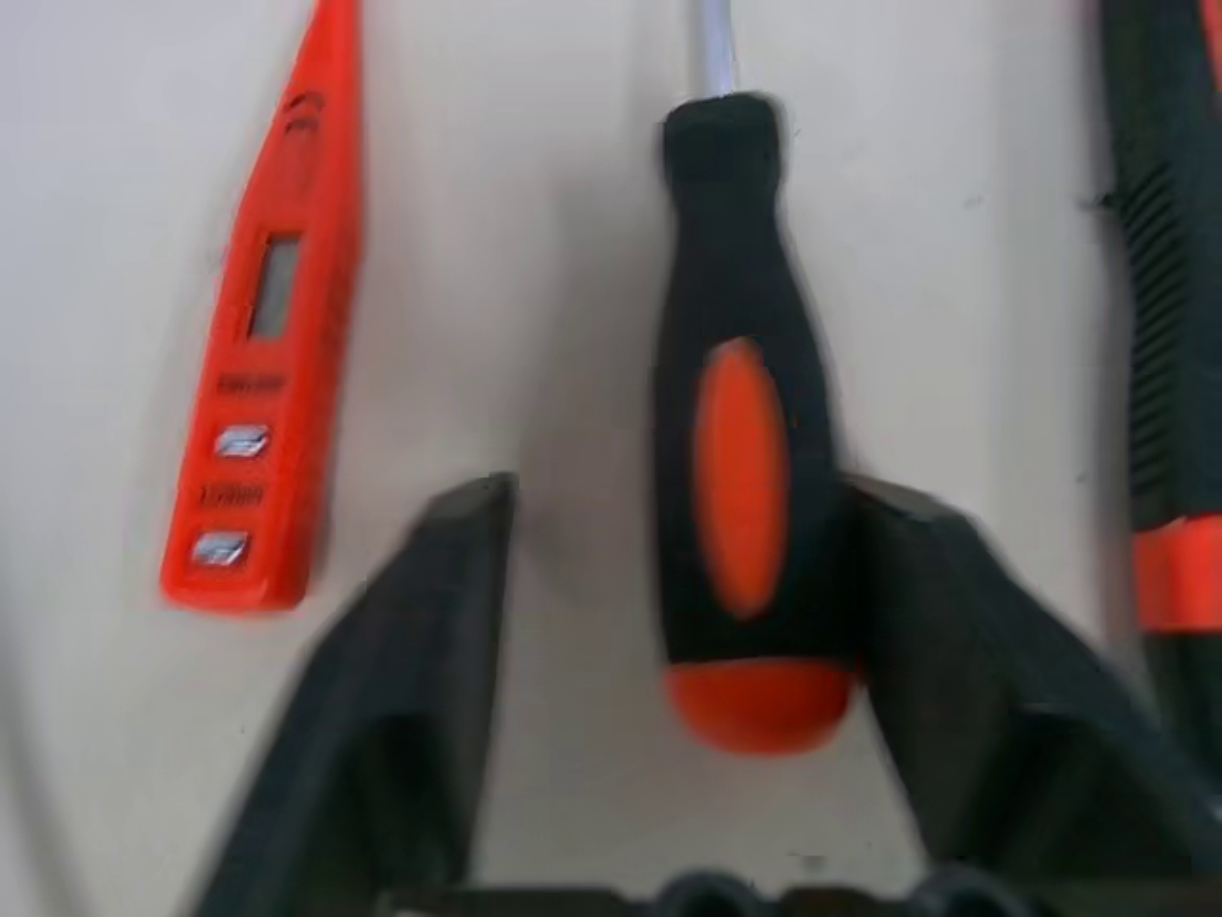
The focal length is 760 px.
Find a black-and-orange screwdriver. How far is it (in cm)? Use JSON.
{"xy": [741, 499], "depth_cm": 8.5}
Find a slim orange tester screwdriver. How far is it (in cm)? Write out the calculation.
Location: (264, 346)
Endpoints: (218, 294), (349, 319)
Size in pixels = √((349 - 218)² + (319 - 294)²) = 133 px
Actual size ≈ 1.9 cm
Distance from the camera = focal length · actual size / size in pixels = 760 · 1.9 / 133 = 10.9 cm
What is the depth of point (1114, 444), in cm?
10.1
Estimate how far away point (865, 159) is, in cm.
11.3
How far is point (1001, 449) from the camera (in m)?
0.102
